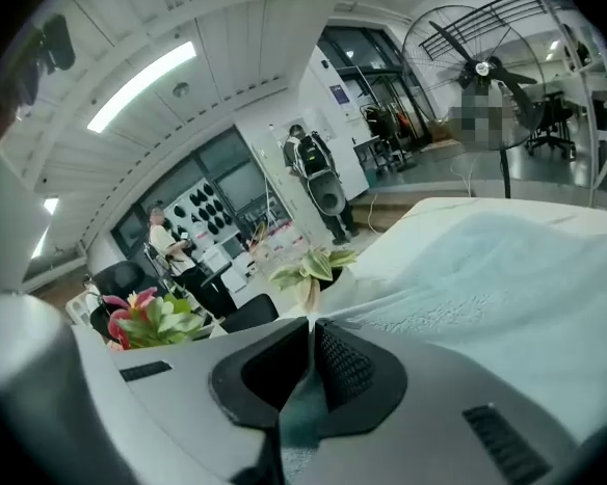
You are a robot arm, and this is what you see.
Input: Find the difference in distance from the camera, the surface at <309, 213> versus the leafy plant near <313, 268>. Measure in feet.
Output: It's 7.6 feet deeper.
